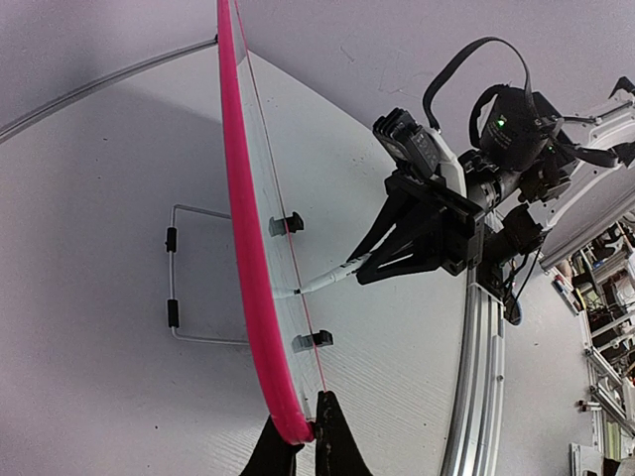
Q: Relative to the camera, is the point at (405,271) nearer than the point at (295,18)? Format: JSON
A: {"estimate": true}
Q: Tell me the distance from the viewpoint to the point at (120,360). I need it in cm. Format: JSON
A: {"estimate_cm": 25.9}
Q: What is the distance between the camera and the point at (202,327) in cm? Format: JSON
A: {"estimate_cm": 31.8}
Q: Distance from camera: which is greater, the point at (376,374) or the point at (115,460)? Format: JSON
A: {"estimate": "point at (376,374)"}
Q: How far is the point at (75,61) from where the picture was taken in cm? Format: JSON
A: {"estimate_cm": 39.0}
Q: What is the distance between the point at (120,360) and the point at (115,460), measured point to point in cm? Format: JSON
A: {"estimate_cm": 9.2}
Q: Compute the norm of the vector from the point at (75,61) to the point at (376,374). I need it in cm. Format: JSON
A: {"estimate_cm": 61.9}
